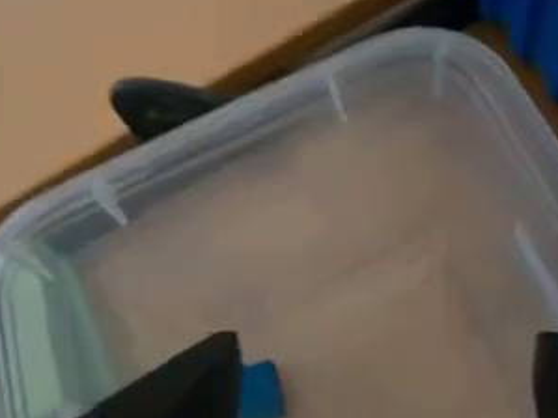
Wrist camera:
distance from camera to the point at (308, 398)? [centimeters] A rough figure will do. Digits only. 30
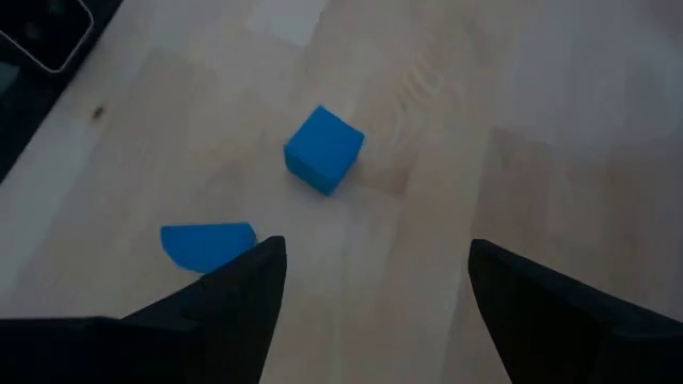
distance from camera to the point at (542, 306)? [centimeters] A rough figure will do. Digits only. 7
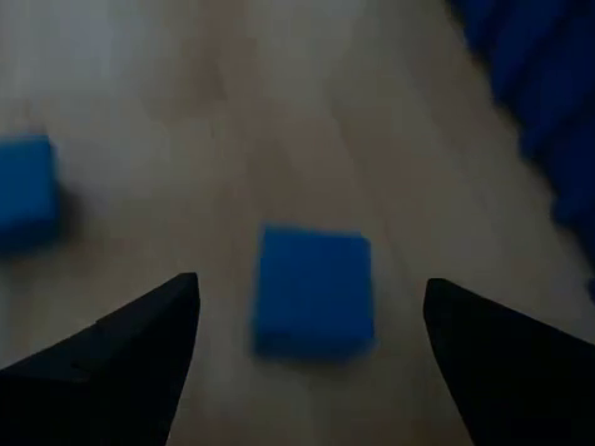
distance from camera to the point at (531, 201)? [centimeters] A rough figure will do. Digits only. 17
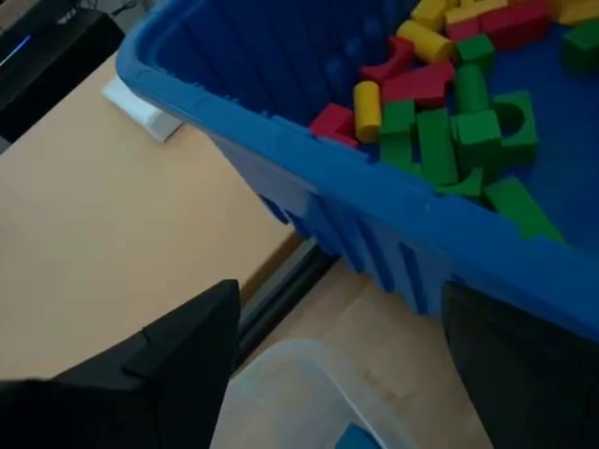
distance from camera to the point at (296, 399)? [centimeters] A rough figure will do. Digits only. 26
